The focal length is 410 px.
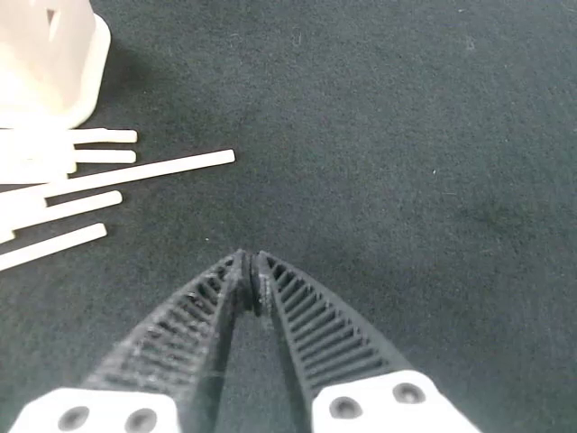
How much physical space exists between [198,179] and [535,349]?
164 mm

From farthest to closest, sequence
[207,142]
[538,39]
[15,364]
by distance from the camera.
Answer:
[538,39] → [207,142] → [15,364]

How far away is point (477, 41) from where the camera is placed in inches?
9.27

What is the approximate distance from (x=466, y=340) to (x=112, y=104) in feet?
0.627

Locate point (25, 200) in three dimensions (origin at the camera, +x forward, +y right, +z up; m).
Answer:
(0.171, -0.107, 0.004)

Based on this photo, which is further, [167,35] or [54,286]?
[167,35]

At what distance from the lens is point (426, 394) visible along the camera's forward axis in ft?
0.255

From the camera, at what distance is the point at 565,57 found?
0.239 metres

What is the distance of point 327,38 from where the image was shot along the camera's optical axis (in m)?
0.224

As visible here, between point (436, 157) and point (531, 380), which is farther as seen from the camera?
point (436, 157)

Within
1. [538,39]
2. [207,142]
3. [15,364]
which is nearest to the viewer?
[15,364]

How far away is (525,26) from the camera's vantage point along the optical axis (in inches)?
9.61

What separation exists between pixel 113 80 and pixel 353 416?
0.186 meters

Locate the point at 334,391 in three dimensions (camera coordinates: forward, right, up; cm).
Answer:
(7.8, 1.0, -3.4)

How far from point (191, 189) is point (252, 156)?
33 millimetres

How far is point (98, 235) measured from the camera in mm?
172

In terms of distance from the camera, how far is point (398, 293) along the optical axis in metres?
0.178

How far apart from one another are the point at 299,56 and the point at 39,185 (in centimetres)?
14.0

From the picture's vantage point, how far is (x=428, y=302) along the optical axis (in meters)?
0.178

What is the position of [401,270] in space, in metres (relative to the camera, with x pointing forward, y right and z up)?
(0.181, 0.052, -0.026)

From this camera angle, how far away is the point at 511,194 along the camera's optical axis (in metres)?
0.201

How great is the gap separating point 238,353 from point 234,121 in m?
0.107

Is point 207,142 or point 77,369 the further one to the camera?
point 207,142
